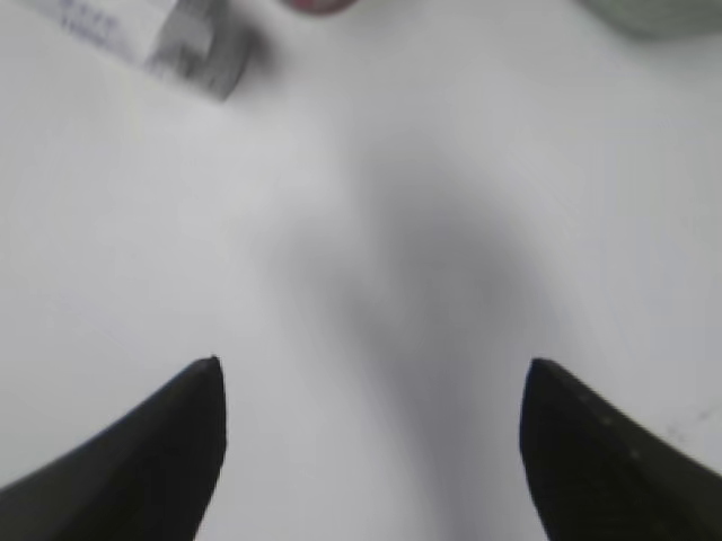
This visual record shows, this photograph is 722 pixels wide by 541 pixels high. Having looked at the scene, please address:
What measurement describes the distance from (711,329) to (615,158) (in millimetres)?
106

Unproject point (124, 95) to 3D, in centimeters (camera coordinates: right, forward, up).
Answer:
(-11.1, 26.2, 7.4)

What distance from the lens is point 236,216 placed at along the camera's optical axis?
266 mm

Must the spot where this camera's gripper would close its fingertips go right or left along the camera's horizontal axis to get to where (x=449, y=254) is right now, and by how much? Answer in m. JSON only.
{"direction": "right", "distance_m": 0.042}

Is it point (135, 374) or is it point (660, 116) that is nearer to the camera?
point (135, 374)

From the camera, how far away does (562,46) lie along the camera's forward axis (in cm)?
28.4

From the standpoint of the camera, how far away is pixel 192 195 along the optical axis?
0.264m

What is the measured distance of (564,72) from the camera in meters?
0.286

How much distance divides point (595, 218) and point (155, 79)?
22.7 cm

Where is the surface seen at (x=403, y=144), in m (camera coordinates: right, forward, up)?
(0.021, 0.276, 0.053)

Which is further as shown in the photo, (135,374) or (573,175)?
(573,175)

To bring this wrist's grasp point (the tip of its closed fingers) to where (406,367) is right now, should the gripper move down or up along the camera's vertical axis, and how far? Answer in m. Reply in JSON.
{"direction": "down", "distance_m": 0.026}

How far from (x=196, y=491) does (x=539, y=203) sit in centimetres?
22.7

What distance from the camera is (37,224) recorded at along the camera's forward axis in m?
0.257

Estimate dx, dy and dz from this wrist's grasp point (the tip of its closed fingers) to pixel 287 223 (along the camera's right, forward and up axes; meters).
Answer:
(-0.038, 0.149, 0.046)

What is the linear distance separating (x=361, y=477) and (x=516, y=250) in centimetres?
13.6

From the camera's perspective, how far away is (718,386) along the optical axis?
299 millimetres

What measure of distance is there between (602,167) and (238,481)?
0.241 m

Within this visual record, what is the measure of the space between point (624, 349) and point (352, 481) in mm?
155

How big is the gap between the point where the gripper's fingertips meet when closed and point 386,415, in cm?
16.4

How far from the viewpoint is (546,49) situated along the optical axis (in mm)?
284

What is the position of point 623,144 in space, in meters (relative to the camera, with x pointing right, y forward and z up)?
(0.136, 0.290, 0.056)

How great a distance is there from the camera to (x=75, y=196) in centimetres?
25.9

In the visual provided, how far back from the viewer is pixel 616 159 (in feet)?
0.949
